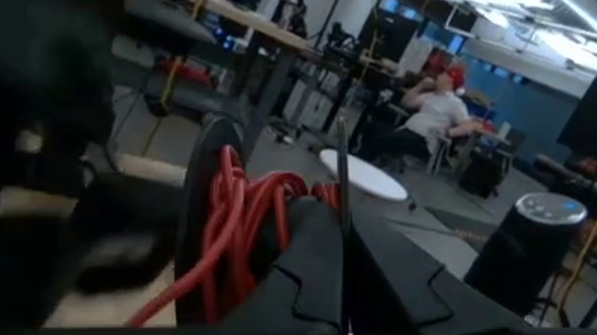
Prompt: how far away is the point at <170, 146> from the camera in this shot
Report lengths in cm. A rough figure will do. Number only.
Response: 301

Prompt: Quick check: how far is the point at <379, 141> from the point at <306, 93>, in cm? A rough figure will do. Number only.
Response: 110

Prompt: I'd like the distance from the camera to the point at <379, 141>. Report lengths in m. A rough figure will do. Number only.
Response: 3.91

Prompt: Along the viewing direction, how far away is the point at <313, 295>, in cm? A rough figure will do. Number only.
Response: 7

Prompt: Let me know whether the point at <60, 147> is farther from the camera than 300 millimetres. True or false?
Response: true

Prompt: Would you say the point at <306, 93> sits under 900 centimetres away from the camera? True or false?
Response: true

